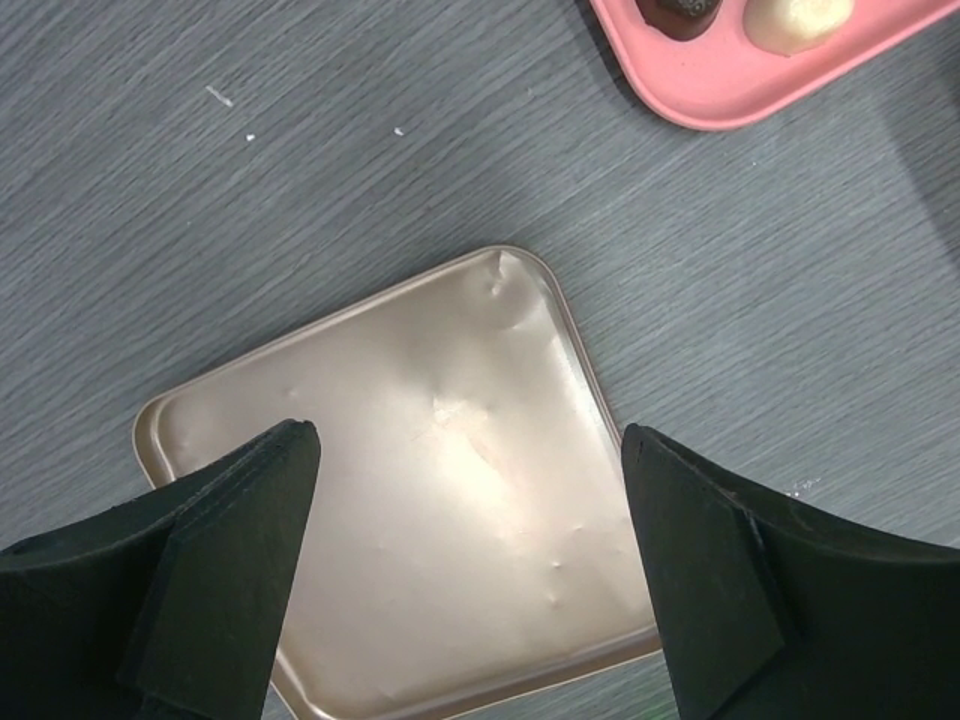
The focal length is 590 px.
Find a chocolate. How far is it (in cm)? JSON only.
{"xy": [684, 21], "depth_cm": 18.5}
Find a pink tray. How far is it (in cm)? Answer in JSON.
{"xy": [711, 81], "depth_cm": 20.0}
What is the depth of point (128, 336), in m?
0.24
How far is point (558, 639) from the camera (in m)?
0.26
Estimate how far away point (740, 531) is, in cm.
8.3
